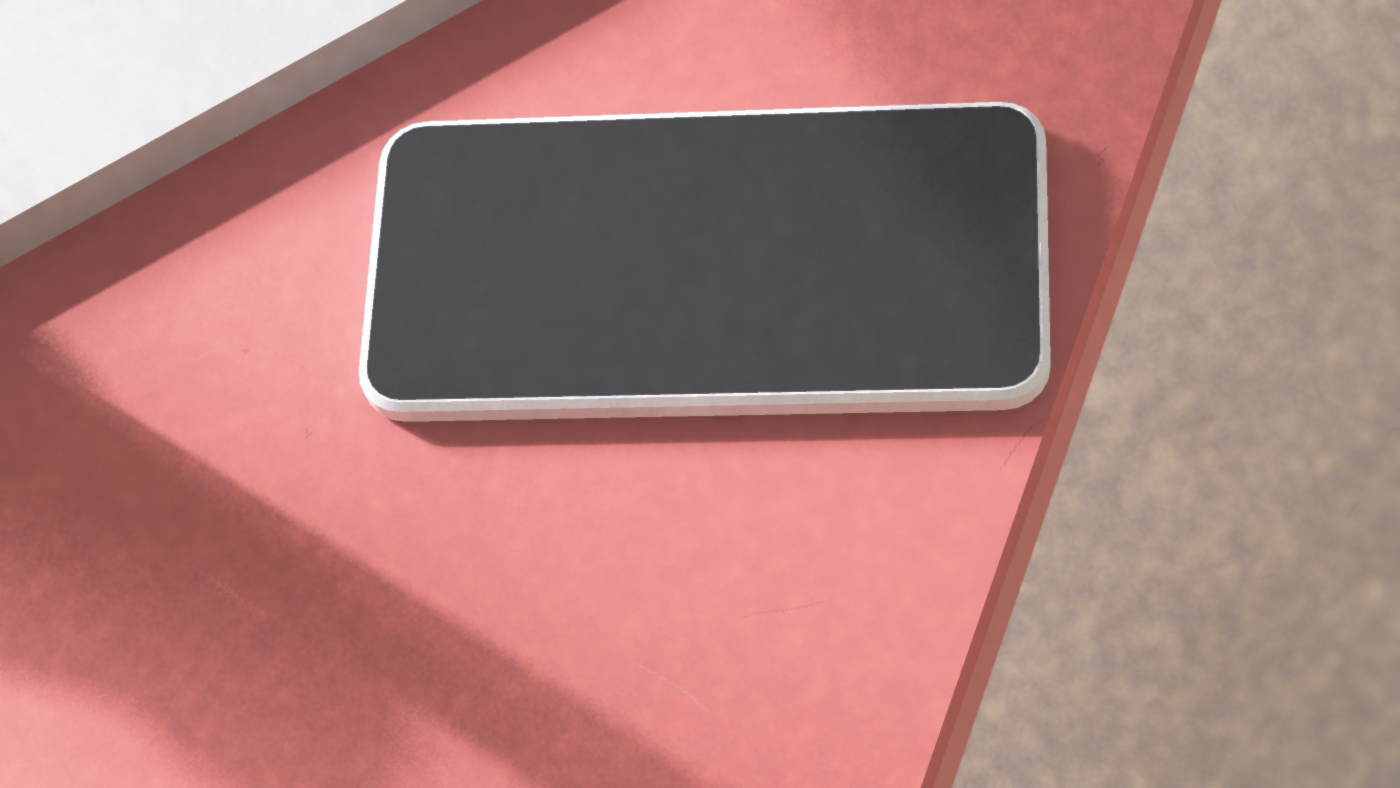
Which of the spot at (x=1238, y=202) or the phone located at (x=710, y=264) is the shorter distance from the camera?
The phone located at (x=710, y=264)
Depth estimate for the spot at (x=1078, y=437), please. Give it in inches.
Approx. 55.7 inches
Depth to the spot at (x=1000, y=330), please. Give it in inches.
Approx. 21.0 inches
